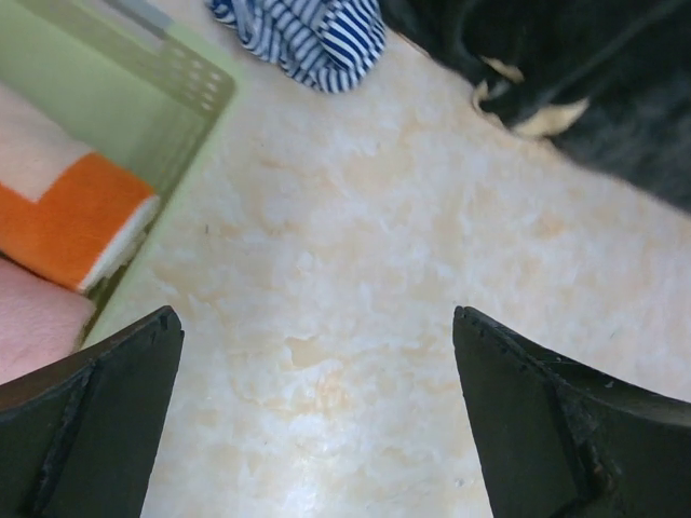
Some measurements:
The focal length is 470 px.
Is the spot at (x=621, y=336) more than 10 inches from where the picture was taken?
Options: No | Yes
Yes

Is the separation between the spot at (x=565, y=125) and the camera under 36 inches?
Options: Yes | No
Yes

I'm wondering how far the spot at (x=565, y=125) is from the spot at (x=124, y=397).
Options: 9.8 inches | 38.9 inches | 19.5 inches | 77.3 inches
19.5 inches

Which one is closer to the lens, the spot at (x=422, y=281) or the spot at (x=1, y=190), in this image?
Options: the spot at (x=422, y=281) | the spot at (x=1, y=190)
the spot at (x=1, y=190)

